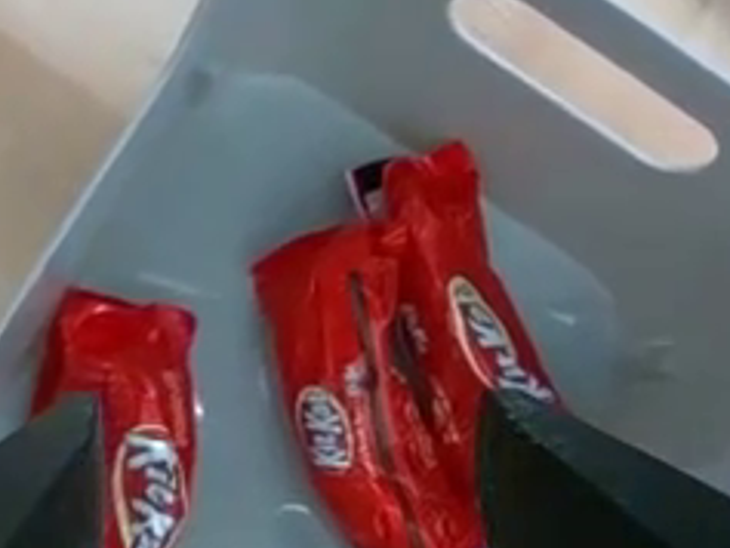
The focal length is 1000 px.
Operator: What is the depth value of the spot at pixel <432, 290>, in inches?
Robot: 8.5 in from the camera.
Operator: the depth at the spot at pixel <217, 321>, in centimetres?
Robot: Depth: 22.3 cm.
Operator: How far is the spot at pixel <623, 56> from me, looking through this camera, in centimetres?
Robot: Roughly 18.5 cm from the viewpoint.
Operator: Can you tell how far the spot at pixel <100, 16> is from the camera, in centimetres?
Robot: Around 23.0 cm.
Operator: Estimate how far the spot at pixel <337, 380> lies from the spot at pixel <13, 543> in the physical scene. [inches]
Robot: Somewhere around 5.7 in.
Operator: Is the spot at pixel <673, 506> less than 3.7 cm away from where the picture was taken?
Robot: No
